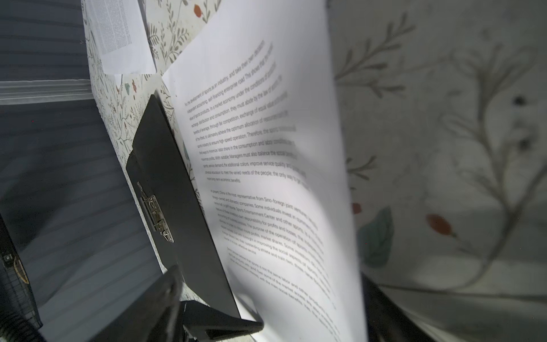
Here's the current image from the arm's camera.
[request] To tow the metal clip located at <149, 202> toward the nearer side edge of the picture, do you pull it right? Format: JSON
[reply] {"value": "no"}
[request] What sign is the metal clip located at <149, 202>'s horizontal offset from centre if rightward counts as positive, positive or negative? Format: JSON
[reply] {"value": "negative"}
